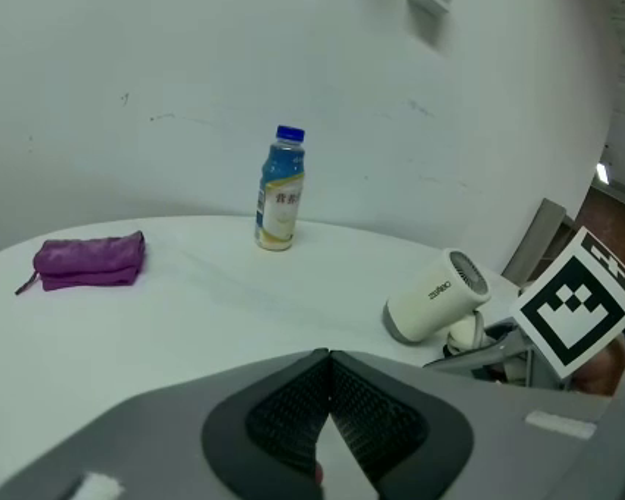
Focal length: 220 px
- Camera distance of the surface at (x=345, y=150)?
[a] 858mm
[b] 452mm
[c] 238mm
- [b]
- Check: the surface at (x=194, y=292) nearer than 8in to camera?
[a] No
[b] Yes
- [a]
